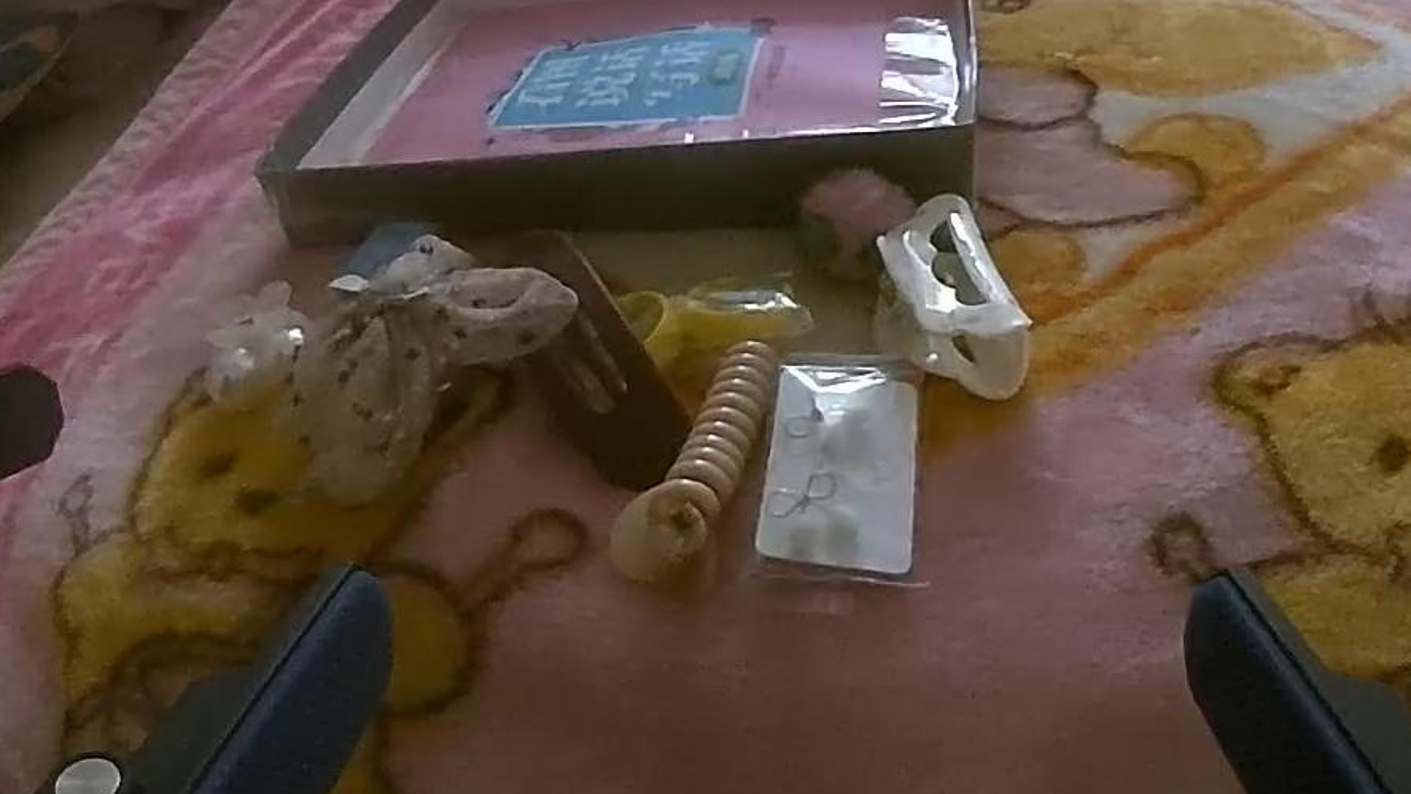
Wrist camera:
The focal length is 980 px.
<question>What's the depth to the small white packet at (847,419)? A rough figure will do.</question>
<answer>11 in.</answer>
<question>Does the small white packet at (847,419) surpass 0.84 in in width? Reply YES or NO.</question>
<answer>YES.</answer>
